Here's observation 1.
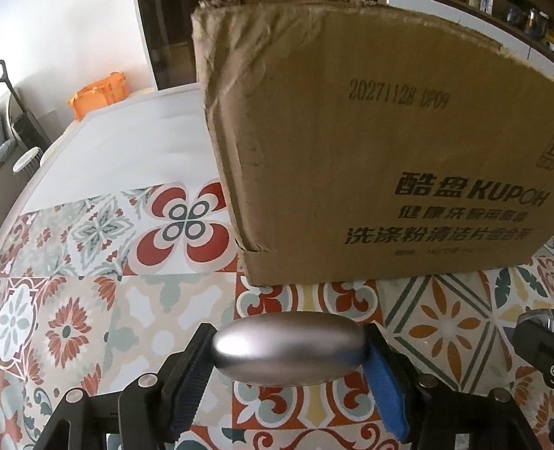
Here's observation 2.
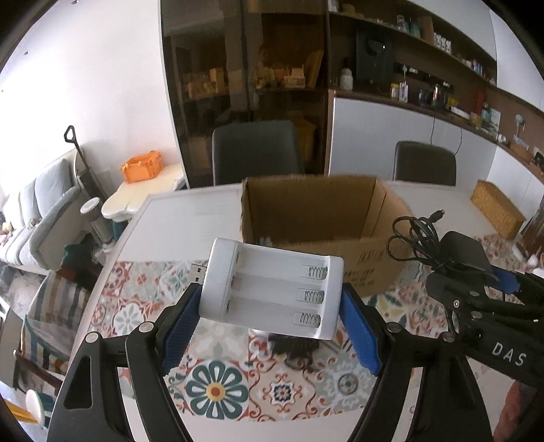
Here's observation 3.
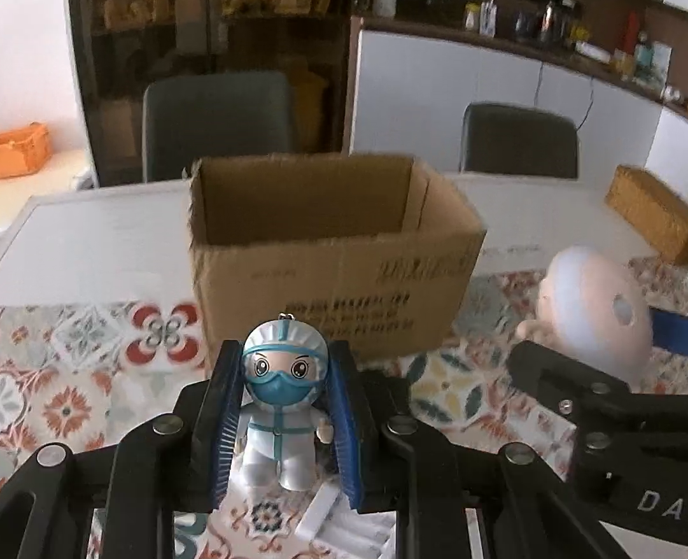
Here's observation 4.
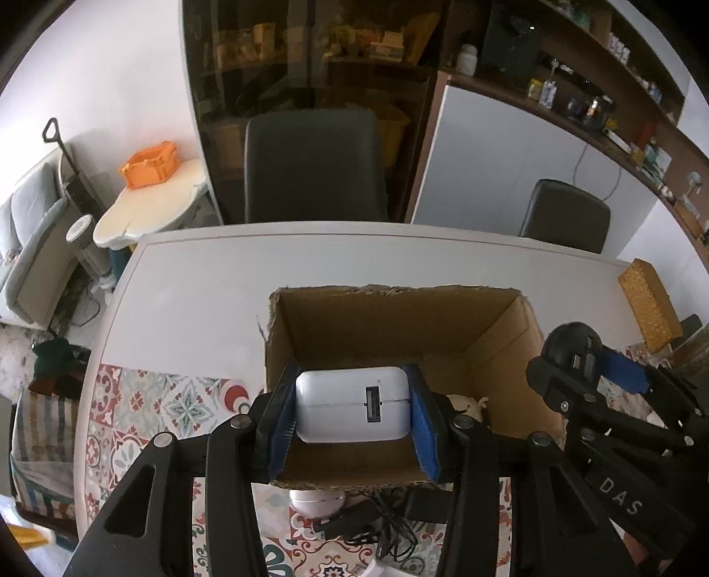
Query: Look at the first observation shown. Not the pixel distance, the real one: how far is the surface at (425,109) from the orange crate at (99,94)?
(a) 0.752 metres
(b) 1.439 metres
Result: (b) 1.439 metres
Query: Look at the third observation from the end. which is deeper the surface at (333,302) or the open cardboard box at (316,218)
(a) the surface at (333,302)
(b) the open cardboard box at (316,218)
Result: (b) the open cardboard box at (316,218)
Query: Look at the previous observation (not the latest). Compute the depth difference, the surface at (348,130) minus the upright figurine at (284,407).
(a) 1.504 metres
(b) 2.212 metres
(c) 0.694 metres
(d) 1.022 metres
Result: (d) 1.022 metres
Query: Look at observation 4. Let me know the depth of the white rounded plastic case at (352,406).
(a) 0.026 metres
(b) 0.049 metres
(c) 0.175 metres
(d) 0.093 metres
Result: (d) 0.093 metres
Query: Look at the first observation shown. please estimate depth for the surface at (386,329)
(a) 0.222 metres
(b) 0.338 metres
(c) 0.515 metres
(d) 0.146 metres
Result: (d) 0.146 metres
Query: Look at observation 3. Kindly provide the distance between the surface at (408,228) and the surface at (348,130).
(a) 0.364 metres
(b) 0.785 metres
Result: (b) 0.785 metres
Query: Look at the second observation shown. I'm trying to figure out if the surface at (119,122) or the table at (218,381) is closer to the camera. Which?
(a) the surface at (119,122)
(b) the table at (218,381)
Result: (b) the table at (218,381)
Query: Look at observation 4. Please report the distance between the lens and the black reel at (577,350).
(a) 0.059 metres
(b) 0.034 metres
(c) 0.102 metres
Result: (c) 0.102 metres
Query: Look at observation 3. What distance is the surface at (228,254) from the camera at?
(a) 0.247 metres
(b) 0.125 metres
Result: (a) 0.247 metres
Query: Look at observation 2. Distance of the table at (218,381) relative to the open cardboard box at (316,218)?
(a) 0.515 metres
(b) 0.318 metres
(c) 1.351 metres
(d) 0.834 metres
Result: (b) 0.318 metres
